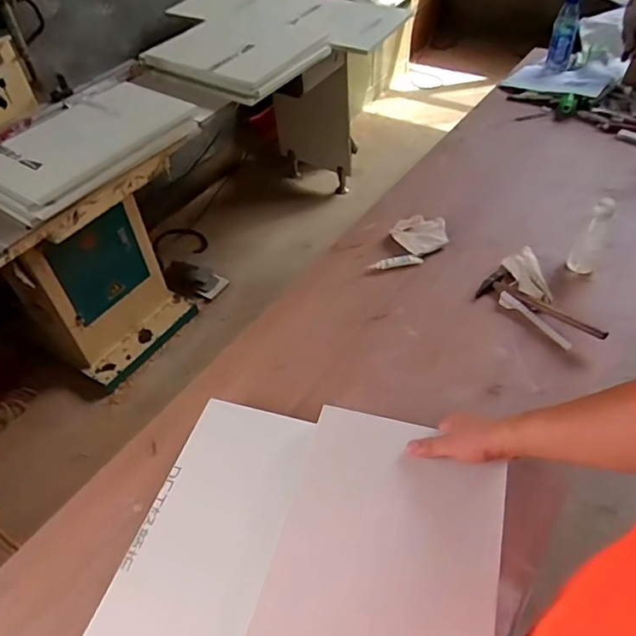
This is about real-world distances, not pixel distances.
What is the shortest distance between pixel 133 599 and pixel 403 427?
1.354 ft

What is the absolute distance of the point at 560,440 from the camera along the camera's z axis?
23.73 inches

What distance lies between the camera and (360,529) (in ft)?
2.46

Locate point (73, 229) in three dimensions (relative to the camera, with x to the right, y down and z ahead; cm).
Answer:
(-61.2, -22.2, 136.7)

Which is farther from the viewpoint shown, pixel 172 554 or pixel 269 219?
pixel 269 219

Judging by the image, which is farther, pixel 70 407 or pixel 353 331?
pixel 70 407

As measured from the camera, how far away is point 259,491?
30.52 inches

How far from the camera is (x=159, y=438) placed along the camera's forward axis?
87.4cm

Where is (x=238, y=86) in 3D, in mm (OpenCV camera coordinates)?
(-243, -706, 1654)

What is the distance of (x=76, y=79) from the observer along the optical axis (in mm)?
2265

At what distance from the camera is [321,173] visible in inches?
106.82

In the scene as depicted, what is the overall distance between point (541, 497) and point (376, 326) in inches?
15.56

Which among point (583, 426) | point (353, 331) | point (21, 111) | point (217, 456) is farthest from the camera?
point (21, 111)

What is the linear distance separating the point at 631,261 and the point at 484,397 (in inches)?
25.96

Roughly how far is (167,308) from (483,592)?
166.1cm

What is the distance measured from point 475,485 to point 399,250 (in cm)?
54.6

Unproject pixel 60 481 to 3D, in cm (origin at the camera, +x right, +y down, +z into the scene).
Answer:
(-79.4, 50.4, 168.0)

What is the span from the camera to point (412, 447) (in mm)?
733

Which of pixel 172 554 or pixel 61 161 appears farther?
pixel 61 161

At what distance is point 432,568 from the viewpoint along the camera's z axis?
2.367 ft

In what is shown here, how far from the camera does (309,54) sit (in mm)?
1764

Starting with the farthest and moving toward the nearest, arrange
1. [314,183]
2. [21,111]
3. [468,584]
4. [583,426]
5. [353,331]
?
1. [314,183]
2. [21,111]
3. [353,331]
4. [468,584]
5. [583,426]

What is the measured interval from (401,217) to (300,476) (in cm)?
64.6
